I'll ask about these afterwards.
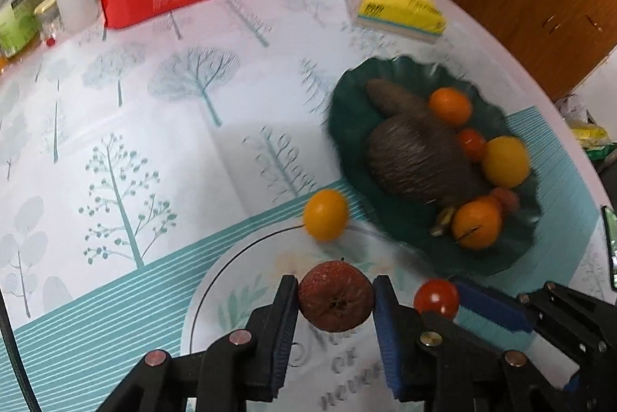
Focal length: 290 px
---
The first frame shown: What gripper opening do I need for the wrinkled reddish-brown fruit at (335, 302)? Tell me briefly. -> The wrinkled reddish-brown fruit at (335, 302): about 3.1cm.
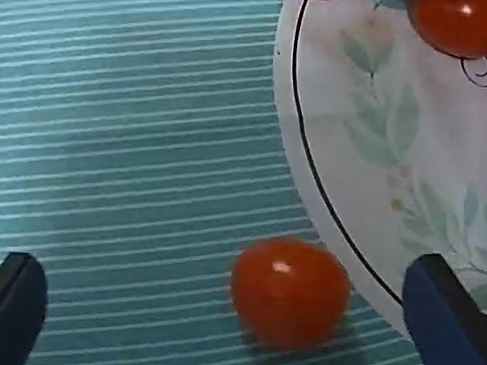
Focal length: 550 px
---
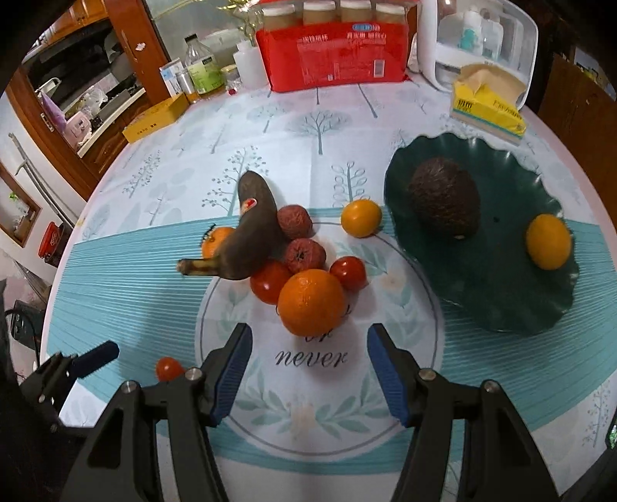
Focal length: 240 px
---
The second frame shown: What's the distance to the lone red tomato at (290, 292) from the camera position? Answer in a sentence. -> The lone red tomato at (290, 292) sits about 12.5cm away.
